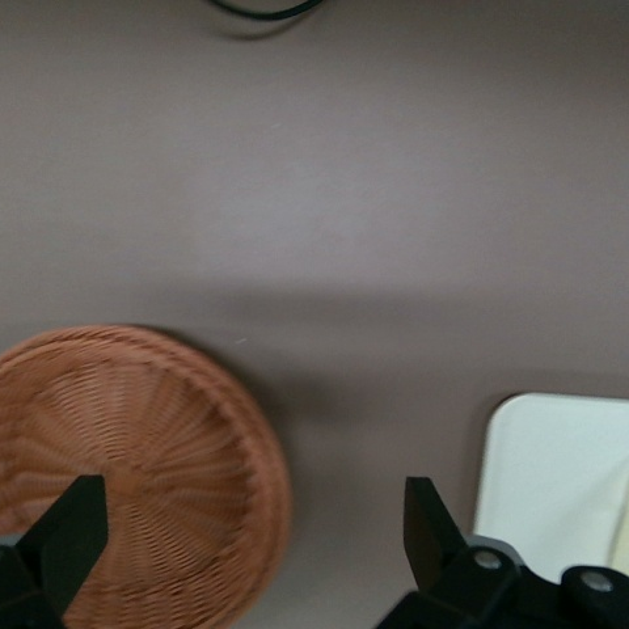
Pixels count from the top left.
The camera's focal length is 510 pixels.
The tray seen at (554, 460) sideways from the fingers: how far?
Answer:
0.244 m to the right
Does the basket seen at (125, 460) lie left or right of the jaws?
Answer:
left
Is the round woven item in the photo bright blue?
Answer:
No, the round woven item is a reddish-brown colour.
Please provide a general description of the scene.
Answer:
The photo shows a plain greyish surface with a round, reddish-brown woven basket at the lower left and a white object with a rounded corner at the lower right. Black gripper parts are visible along the bottom edge, and a dark, curved cable appears at the top.
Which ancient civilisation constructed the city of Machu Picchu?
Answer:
Machu Picchu was constructed by the Inca civilisation.
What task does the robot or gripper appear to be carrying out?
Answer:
Possibly approaching tabletop objects
